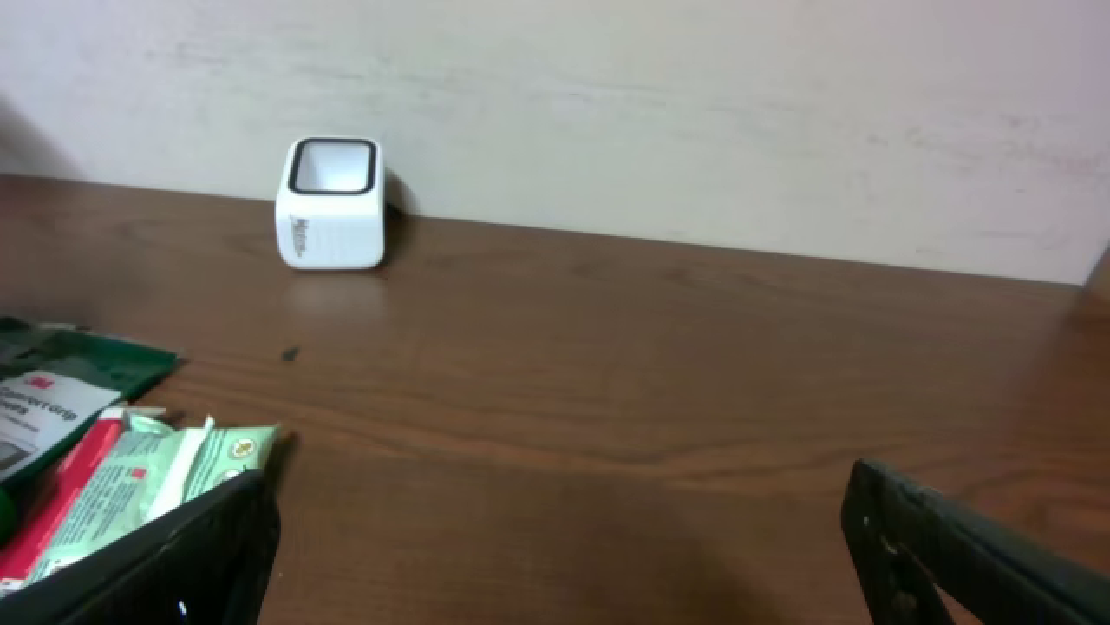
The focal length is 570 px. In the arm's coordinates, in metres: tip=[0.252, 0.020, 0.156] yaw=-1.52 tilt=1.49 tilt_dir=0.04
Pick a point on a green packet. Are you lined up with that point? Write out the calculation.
Green packet: at (167, 462)
Where the gripper would land if lowered straight down: below the picture
Offset right in the picture ≈ -0.176 m
Offset up in the picture ≈ 0.133 m
Picture right, in the arm's axes = (cos(yaw), sin(yaw)) = (cos(-1.52), sin(-1.52)) = (0.051, -0.999)
Picture up, in the arm's axes = (-sin(yaw), cos(yaw)) = (0.999, 0.051)
Move = offset right × picture right + offset up × picture up = -0.176 × (0.051, -0.999) + 0.133 × (0.999, 0.051) = (0.124, 0.183) m
New position = tip + move = (0.252, 0.020) + (0.124, 0.183) = (0.376, 0.203) m
Distance to move = √(0.124² + 0.183²) = 0.221 m
Lined up (within 0.02 m)? 0.221 ≥ 0.02, so no
